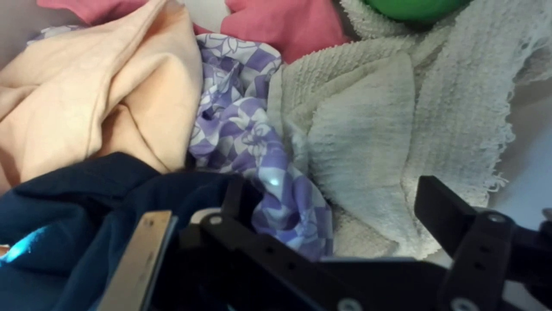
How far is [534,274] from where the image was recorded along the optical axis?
0.112 meters

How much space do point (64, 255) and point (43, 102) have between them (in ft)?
0.254

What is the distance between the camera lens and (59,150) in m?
0.163

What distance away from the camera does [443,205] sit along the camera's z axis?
0.136 metres

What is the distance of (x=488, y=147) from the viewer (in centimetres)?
16.0

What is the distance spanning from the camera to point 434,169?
172 millimetres

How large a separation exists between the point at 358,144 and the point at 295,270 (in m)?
0.111

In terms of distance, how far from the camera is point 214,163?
7.27 inches

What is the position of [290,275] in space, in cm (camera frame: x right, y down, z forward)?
(0.3, 3.0, 7.9)

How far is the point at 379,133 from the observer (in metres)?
0.176

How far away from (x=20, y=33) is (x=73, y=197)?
0.394ft

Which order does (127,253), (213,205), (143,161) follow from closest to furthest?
(127,253) → (213,205) → (143,161)

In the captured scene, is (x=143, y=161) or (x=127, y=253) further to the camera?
(x=143, y=161)

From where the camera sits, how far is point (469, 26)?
0.523ft

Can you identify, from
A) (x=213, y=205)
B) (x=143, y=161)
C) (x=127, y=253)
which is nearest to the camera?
(x=127, y=253)

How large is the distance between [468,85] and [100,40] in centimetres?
19.8

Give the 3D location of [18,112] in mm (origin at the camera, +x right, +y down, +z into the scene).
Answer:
(-133, -22, 163)

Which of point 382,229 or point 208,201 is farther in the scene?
point 382,229

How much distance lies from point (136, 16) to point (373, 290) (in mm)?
181

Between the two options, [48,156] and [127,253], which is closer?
[127,253]

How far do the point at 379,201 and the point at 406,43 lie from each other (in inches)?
3.94

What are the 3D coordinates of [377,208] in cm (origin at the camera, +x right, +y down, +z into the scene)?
(5.7, 3.0, 18.0)

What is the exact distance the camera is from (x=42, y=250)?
0.142 metres
